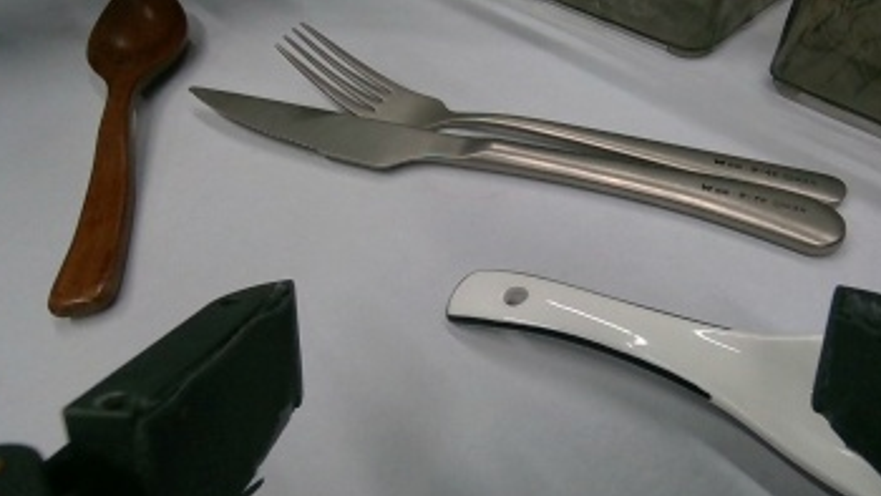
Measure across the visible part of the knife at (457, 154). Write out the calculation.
Actual span ≈ 21.6 cm
Edge pixels: (212, 106), (844, 231)
Span in pixels = √((844 - 212)² + (231 - 106)²) = 644 px
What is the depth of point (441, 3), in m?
0.25
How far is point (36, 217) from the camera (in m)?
0.18
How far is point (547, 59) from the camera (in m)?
0.22
